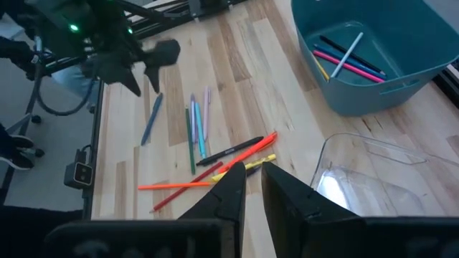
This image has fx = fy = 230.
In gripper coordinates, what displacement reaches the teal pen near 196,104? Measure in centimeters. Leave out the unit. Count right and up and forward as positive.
(-8.9, -7.7, 43.2)
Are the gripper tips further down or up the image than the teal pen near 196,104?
down
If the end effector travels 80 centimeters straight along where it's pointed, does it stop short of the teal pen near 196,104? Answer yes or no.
no
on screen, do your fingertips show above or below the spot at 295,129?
below
